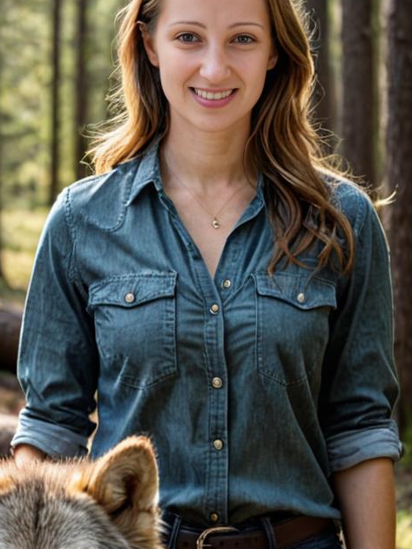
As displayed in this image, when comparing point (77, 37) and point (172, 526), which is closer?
point (172, 526)

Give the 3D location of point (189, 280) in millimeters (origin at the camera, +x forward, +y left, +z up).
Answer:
(2867, 52, -18)

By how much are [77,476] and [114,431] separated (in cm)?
21

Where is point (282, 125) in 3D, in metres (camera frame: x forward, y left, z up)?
(3.13, -0.27, 0.52)

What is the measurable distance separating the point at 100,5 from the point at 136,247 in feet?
105

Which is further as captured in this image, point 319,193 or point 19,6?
point 19,6

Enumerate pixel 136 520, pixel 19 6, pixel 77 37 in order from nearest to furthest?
pixel 136 520
pixel 77 37
pixel 19 6

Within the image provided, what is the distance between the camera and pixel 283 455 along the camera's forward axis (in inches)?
111

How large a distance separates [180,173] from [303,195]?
1.46ft

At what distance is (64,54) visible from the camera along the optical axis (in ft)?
112

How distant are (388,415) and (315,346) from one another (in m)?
0.39

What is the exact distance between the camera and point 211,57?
112 inches

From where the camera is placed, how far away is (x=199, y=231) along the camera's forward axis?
3.00m

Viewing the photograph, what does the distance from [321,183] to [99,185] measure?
30.0 inches

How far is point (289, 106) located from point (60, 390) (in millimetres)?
1250

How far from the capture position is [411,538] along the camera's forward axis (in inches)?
294

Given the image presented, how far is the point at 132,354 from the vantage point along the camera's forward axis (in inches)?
110

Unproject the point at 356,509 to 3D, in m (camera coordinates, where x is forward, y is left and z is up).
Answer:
(2.91, -0.49, -0.77)

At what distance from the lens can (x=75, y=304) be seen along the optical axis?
302cm

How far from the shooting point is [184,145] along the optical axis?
3.11m

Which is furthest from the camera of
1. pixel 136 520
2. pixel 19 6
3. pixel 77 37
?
pixel 19 6

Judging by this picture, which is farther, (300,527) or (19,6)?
(19,6)

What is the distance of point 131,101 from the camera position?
3.19 metres
